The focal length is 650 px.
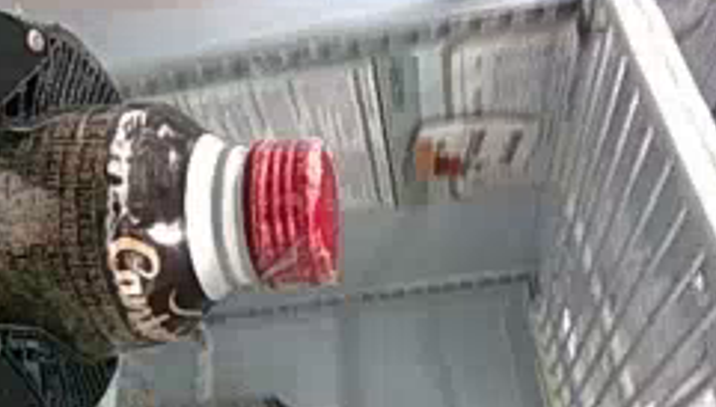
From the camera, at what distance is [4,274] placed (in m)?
0.135

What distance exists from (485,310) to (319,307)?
0.139m

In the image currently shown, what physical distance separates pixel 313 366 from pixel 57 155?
0.434 m

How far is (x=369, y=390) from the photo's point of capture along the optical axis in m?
0.526

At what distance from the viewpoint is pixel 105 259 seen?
13.0cm

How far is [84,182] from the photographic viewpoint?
131mm

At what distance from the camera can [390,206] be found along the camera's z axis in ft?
1.396

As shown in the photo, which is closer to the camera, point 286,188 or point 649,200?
point 286,188

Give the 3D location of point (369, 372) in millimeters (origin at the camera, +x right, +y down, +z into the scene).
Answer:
(9, 141, 534)

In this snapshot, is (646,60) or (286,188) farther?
(646,60)

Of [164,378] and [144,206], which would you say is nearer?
[144,206]

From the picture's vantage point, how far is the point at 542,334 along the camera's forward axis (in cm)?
50.8

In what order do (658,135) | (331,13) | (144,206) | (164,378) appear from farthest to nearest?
(164,378), (331,13), (658,135), (144,206)

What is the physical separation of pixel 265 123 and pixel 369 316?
262 mm

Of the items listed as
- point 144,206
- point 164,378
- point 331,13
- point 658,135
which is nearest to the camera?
point 144,206

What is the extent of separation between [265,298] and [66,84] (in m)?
0.391

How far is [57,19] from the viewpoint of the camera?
0.896 ft

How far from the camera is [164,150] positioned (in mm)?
136

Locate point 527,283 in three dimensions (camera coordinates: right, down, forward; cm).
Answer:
(13.4, 6.5, 52.5)

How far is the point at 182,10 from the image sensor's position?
27.7cm

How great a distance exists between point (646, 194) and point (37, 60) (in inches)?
8.77

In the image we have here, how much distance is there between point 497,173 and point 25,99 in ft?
0.988

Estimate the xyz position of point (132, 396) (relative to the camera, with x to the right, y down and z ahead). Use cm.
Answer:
(-14.2, 12.2, 39.4)
